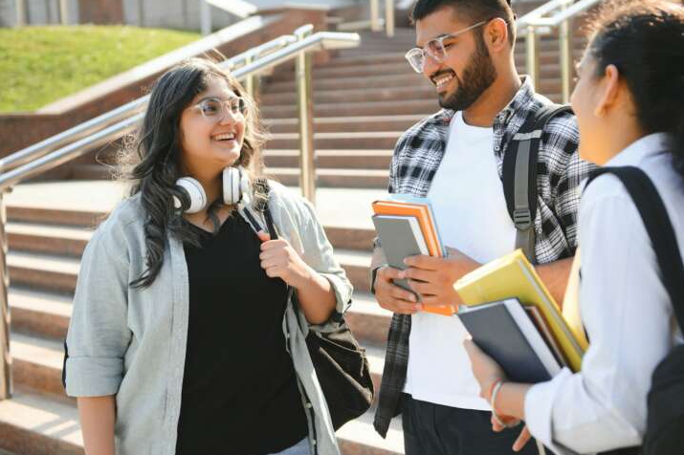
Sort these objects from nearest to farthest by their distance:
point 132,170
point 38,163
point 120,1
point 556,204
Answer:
point 556,204 → point 132,170 → point 38,163 → point 120,1

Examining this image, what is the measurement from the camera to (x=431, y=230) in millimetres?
2182

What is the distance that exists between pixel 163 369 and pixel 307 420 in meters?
0.44

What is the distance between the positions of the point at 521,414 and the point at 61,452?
336 centimetres

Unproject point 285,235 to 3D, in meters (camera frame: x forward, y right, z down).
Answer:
(2.68, -0.16, 0.02)

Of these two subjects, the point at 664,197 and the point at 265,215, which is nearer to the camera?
the point at 664,197

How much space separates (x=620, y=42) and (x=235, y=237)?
129 centimetres

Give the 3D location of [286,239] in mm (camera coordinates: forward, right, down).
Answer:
(2654, -158, 34)

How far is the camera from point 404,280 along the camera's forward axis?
232 centimetres

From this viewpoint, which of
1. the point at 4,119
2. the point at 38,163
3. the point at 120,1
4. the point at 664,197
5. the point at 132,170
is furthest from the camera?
the point at 120,1

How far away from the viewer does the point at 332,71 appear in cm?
1212

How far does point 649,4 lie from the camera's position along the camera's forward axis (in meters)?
1.66

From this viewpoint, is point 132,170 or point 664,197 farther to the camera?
point 132,170

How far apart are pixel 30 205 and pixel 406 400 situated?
635 centimetres

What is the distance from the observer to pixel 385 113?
397 inches

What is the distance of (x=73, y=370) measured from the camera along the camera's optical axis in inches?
95.1

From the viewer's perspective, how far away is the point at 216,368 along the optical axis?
249cm

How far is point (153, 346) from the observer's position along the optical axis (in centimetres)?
243

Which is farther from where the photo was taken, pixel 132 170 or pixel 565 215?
pixel 132 170

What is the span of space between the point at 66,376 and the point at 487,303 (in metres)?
1.25

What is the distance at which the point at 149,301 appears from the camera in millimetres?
2423

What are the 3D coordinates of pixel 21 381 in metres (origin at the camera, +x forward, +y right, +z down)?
(5.41, -1.83, 0.88)

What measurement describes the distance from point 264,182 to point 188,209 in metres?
0.33
